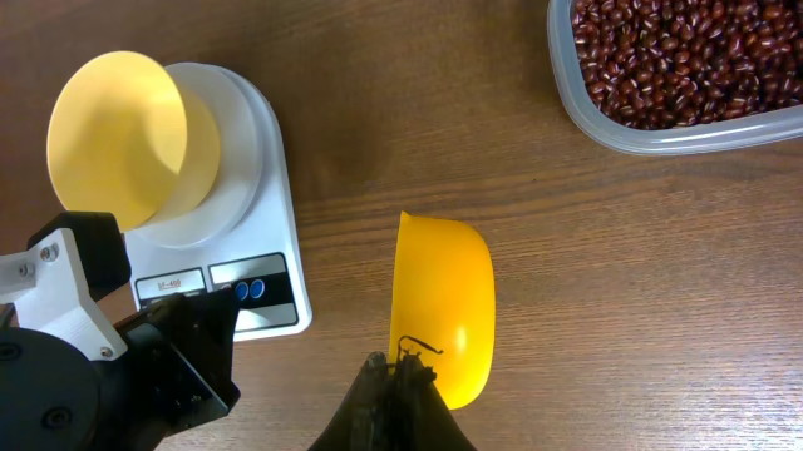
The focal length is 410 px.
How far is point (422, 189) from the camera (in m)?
0.295
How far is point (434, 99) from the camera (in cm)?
29.5
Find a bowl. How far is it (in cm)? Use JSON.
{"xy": [119, 132], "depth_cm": 31.1}
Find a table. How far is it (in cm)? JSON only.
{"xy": [602, 276], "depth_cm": 26.1}
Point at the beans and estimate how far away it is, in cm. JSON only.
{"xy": [685, 57], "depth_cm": 21.5}
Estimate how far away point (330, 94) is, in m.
0.318
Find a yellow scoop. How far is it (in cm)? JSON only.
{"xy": [442, 307], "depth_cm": 10.9}
